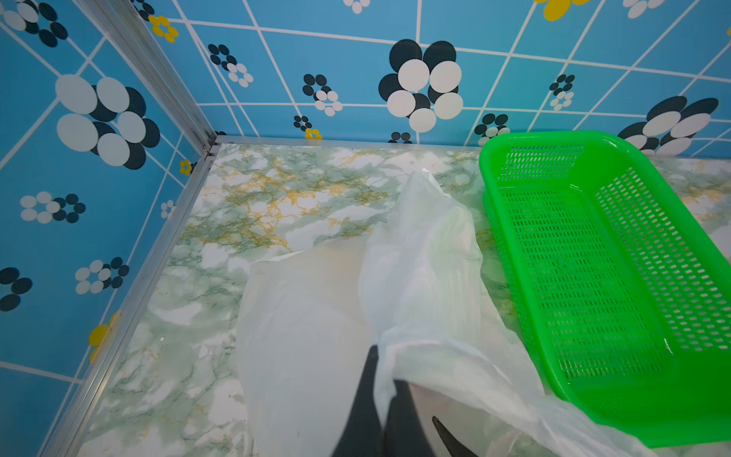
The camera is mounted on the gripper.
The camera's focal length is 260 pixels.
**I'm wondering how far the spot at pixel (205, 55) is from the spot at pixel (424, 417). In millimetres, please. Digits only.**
566

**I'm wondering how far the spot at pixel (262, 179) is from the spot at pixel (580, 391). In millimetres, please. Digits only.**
578

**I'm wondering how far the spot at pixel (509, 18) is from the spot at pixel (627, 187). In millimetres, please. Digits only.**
314

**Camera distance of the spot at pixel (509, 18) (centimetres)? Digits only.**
37.7

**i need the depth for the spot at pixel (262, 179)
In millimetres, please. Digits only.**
491

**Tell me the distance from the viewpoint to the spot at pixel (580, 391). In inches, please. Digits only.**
12.8

